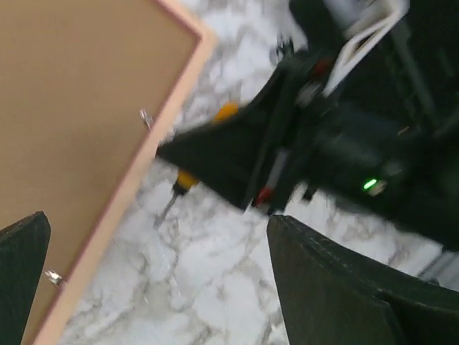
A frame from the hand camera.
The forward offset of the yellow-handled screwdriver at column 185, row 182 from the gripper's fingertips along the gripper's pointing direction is 11 centimetres.
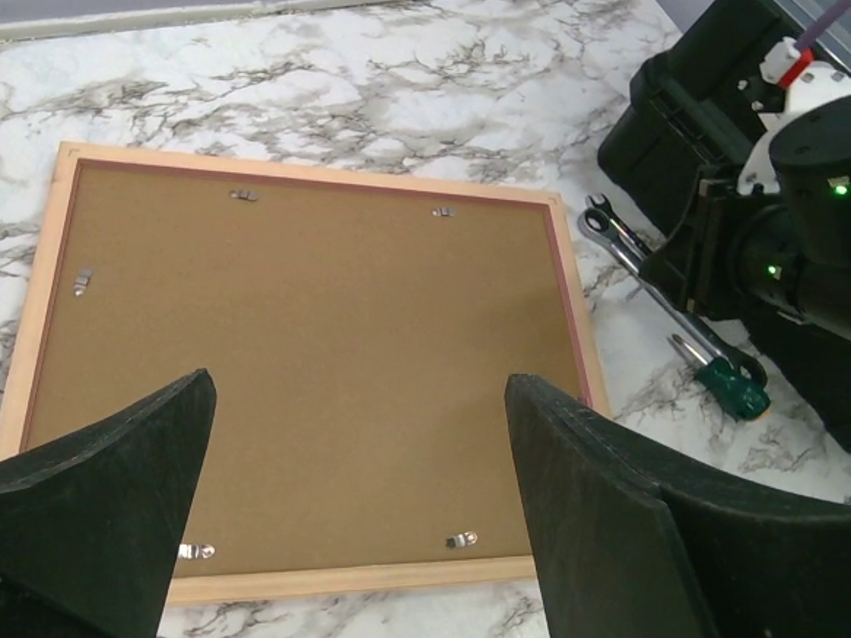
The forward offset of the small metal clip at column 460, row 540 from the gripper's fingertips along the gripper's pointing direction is 6 centimetres.
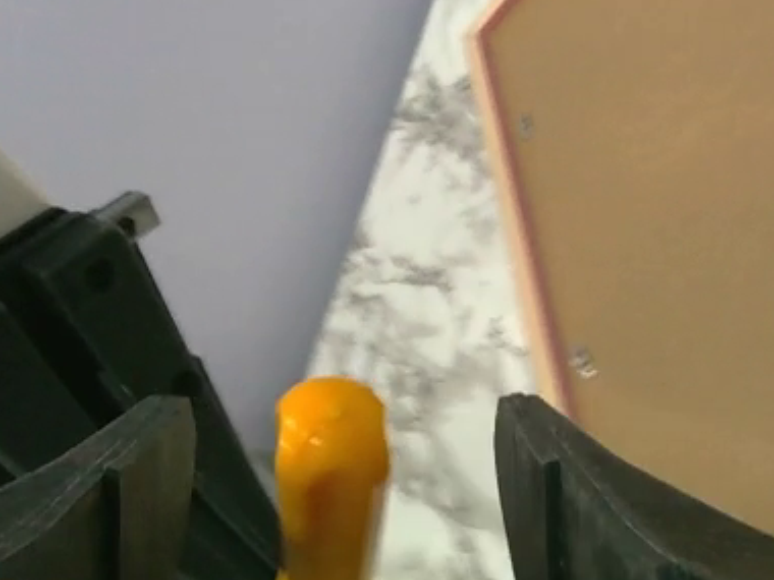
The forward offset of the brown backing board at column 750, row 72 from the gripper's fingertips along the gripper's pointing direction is 25 centimetres.
